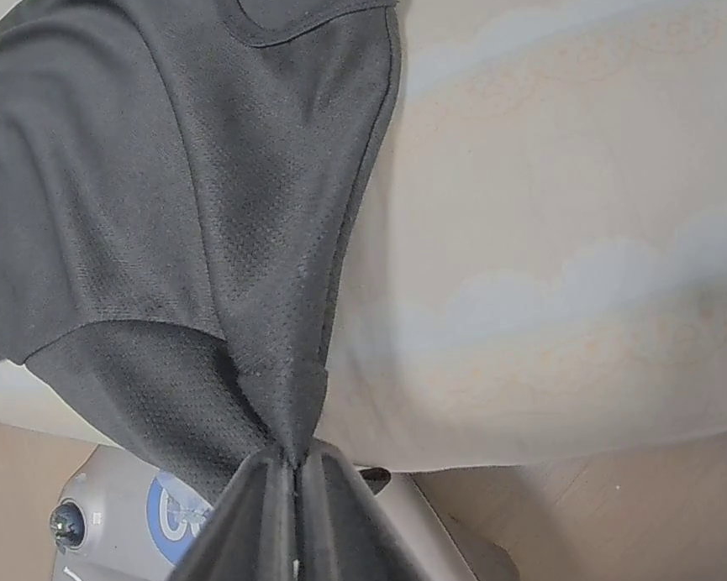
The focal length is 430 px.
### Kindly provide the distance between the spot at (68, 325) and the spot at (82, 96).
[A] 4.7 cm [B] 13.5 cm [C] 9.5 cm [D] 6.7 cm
B

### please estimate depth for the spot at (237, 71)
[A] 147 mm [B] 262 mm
A

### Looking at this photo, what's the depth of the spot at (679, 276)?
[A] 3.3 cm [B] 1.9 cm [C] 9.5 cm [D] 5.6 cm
C

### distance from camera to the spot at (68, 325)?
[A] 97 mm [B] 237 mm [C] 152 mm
C

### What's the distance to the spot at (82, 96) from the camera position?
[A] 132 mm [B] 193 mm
B

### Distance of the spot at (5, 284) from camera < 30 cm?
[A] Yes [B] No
A

